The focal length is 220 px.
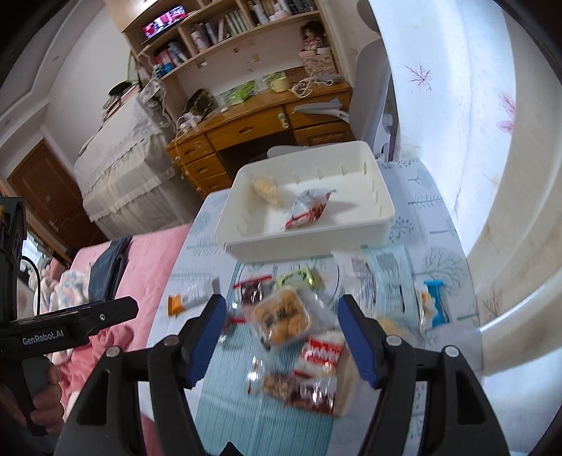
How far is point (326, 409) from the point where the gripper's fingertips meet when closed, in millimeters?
194

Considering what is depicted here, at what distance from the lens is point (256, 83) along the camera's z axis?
1.231m

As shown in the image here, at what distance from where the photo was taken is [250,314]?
32.6cm

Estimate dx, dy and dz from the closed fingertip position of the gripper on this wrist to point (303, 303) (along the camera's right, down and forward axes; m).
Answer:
(0.030, 0.052, 0.166)

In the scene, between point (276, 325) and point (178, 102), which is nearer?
point (276, 325)

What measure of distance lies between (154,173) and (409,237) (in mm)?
1486

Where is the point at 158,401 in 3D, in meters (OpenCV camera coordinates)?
(-0.039, 0.050, 0.045)

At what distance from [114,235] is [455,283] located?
103.90 inches

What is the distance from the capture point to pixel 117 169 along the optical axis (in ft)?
4.130

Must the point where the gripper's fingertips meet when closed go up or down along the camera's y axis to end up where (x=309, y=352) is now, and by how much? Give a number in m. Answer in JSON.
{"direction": "down", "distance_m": 0.118}

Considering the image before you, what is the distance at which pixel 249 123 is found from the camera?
101.8 centimetres

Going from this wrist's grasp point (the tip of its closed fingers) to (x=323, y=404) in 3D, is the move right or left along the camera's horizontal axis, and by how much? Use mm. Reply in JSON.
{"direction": "right", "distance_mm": 50}

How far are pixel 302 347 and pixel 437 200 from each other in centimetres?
39.0

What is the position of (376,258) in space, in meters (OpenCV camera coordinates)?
(0.151, 0.027, 0.319)

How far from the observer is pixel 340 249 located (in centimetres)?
35.0

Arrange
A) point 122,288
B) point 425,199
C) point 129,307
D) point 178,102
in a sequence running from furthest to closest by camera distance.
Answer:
point 178,102
point 122,288
point 425,199
point 129,307

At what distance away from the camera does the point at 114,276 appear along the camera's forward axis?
801 mm

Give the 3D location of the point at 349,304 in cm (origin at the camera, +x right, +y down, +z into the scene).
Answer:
(3.6, 3.3, 10.6)

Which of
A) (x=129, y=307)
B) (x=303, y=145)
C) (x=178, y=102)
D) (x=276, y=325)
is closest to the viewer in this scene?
(x=129, y=307)

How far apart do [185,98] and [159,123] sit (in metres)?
0.347

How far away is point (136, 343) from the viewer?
548mm

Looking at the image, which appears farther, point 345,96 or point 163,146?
point 163,146

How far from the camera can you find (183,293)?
443 mm

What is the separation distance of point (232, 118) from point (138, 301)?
3.267 feet

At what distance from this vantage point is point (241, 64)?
3.649 ft

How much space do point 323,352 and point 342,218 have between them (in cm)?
26.1
